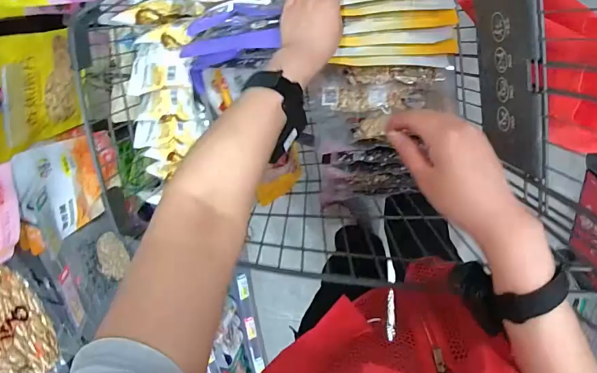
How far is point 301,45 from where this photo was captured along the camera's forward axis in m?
0.455

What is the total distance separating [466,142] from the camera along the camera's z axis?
0.298 metres

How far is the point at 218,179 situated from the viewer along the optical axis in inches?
12.48

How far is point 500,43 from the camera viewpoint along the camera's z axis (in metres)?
0.469

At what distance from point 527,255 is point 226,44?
49.5cm

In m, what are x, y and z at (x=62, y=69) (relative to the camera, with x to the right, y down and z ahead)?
(-0.425, -0.181, 0.631)

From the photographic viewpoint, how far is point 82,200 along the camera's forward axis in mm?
688

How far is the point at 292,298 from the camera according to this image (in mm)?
1495

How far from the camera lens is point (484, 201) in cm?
28.7

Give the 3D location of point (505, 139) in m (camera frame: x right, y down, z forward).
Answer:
(0.274, -0.062, 0.513)

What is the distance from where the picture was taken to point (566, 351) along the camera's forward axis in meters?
0.262

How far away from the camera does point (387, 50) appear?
609mm

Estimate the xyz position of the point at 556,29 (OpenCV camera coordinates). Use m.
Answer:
(0.267, -0.170, 0.367)

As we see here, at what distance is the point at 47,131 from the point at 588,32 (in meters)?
0.808
